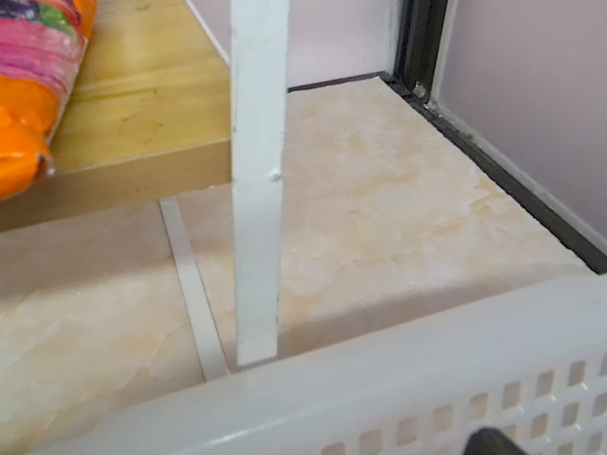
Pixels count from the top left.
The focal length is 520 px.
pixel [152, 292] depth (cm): 29
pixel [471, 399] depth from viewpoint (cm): 14
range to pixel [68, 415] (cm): 24
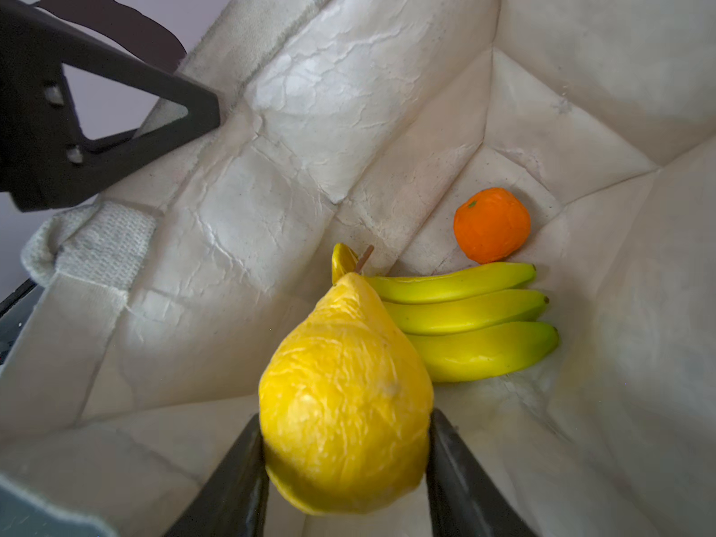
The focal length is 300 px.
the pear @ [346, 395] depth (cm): 8
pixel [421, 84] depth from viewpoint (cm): 19
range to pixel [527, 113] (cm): 25
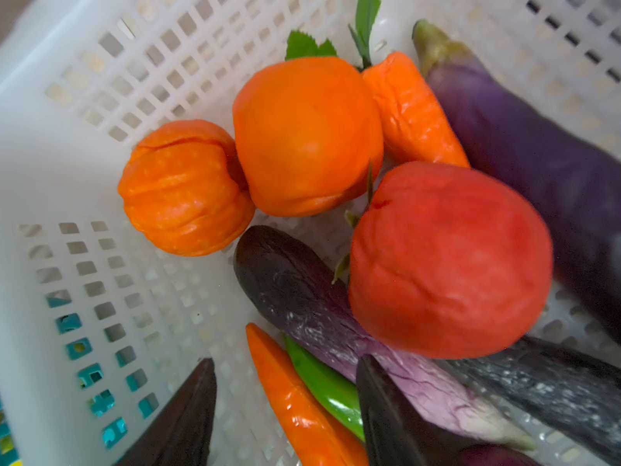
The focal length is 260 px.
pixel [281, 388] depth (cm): 14
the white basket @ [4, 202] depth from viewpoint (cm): 9
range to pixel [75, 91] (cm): 10
